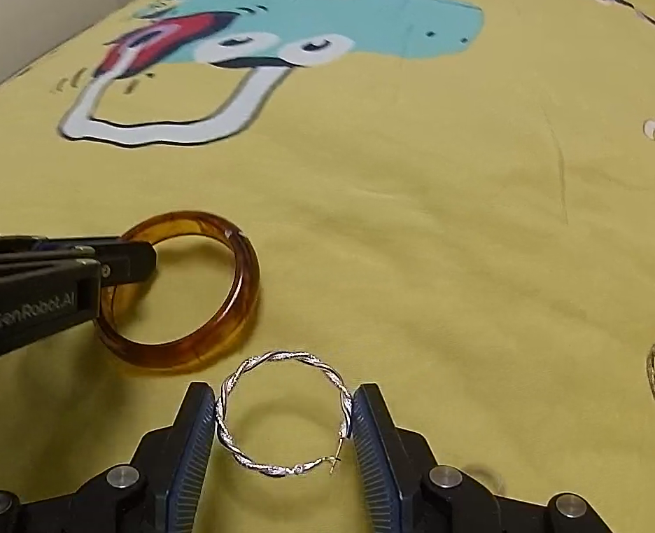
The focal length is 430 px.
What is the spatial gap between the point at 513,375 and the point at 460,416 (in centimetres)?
2.7

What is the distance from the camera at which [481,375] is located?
148mm

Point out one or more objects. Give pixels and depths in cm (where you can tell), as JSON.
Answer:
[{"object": "twisted silver hoop", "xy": [284, 415]}, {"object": "amber bangle", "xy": [231, 311]}, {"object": "bedspread", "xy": [448, 225], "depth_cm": 19.6}]

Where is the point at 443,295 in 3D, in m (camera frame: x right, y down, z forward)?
(0.048, 0.011, 0.173)

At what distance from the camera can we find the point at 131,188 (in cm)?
24.7

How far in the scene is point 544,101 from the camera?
10.86 inches

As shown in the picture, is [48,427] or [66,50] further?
[66,50]

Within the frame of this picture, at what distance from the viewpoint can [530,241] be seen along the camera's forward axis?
7.29 inches

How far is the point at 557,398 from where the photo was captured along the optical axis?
5.40 inches

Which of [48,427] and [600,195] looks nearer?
[48,427]

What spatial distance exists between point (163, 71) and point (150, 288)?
0.28 metres

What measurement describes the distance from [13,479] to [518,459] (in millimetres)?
200

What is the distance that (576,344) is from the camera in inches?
5.88

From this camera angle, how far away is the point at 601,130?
9.76 inches

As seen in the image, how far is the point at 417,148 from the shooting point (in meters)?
0.24

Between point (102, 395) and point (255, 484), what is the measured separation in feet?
0.25

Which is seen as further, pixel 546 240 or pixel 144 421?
pixel 546 240

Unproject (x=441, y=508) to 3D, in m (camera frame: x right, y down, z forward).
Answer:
(0.023, 0.045, 0.071)
